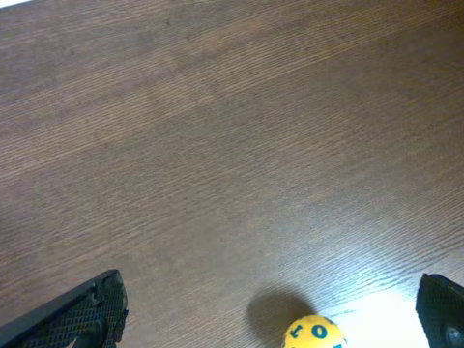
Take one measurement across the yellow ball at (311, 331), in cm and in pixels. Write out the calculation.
Actual size ≈ 5.2 cm
Edges: (287, 331), (340, 331)
Size in the image = 340 − 287 = 53 px
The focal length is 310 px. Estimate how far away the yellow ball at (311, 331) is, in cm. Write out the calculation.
Distance = focal length × actual size / size in the image = 310 × 5.2 / 53 = 30.4 cm
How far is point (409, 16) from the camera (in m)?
0.388
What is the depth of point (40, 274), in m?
0.285
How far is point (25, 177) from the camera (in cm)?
28.8
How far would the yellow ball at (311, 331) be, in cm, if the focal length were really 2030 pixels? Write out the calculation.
Distance = focal length × actual size / size in the image = 2030 × 5.2 / 53 = 199.2 cm
